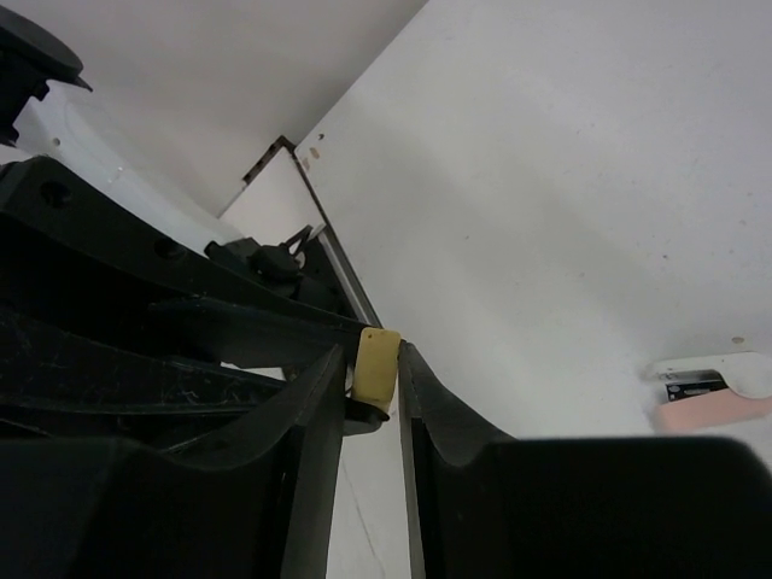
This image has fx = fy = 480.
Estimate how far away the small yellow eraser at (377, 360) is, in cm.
15.2
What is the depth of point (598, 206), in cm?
36.5
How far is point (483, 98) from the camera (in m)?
0.48
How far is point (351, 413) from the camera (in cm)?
14.9
